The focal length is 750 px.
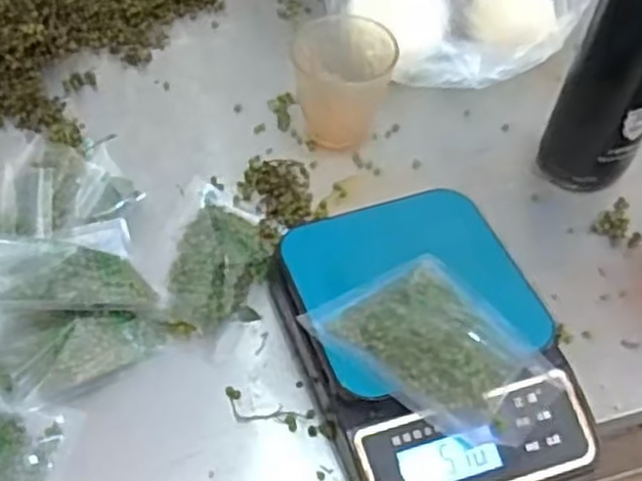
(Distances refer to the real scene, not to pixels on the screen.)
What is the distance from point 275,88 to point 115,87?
0.15 m

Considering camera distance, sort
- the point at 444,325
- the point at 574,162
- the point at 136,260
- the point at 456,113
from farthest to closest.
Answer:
the point at 456,113
the point at 574,162
the point at 136,260
the point at 444,325

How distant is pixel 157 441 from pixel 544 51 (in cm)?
44.2

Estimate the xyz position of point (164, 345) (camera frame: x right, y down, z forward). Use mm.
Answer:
(-114, 76, 534)

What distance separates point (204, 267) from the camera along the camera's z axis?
21.81 inches

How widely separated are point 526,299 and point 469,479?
0.397 ft

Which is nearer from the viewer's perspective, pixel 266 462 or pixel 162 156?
pixel 266 462

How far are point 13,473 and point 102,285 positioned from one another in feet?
0.46

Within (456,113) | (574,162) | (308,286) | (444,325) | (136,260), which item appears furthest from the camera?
(456,113)

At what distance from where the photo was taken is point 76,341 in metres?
0.51

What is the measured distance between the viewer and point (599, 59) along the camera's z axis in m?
0.58

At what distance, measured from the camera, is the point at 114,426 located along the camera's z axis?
0.49 metres

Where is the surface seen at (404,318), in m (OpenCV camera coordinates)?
(0.049, 0.048, 0.466)

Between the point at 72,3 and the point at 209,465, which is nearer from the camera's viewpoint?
the point at 209,465

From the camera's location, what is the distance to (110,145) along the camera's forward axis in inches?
25.57

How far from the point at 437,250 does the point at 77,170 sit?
0.904 ft

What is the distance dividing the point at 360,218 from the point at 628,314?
0.20 meters

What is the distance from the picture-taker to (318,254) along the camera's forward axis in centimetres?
53.0

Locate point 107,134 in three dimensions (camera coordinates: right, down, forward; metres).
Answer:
(-0.193, -0.096, 0.666)

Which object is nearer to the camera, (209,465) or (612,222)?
(209,465)

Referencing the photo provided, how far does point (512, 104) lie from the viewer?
0.70 metres

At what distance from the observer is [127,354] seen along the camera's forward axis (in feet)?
1.71

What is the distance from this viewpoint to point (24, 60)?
68.8cm
